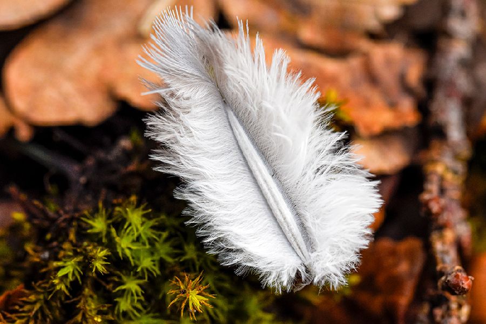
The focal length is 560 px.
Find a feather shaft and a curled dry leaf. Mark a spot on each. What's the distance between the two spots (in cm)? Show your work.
Feather shaft: pixel (269, 188), depth ≈ 9.6 cm
Curled dry leaf: pixel (366, 83), depth ≈ 13.0 cm
Difference in the image plane ≈ 3.3 cm
Depth difference = 13.0 − 9.6 = 3.4 cm
Distance = √(difference in the image plane² + depth difference²) = √(3.3² + 3.4²) = 4.7 cm
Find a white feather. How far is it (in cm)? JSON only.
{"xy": [256, 157], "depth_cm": 9.6}
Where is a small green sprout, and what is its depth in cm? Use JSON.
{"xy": [190, 295], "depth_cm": 9.0}
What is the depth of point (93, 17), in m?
0.125
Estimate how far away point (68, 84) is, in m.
0.117
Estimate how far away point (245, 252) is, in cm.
9.4
